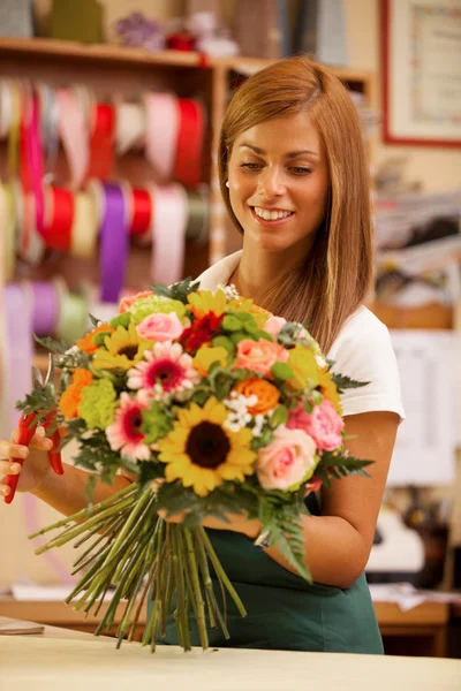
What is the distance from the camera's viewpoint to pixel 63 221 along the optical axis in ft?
15.7

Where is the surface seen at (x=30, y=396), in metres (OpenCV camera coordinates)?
(-0.23, 0.06, 2.04)

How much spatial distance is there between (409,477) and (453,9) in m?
1.55

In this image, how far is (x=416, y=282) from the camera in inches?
222

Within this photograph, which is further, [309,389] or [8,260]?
[8,260]

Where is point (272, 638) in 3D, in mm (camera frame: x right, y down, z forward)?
(56, 389, 2331)

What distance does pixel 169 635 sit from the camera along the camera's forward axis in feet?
7.83

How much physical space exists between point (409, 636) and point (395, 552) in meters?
0.37

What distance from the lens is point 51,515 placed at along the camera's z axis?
4.51 m

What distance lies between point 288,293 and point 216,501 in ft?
2.72

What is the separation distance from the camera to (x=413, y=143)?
5732mm

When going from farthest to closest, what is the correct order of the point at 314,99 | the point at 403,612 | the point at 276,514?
the point at 403,612 > the point at 314,99 > the point at 276,514

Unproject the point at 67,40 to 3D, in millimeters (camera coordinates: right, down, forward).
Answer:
(-459, -858, 4943)

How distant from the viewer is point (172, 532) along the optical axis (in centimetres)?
204

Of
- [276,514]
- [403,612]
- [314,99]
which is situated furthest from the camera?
[403,612]

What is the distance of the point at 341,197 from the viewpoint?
8.15 ft

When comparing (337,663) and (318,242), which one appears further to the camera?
(318,242)

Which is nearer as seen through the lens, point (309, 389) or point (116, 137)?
point (309, 389)

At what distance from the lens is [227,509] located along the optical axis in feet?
5.93

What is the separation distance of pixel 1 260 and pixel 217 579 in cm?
248

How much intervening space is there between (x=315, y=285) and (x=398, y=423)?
0.29 meters

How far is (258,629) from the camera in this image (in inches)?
92.3

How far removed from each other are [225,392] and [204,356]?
5 cm
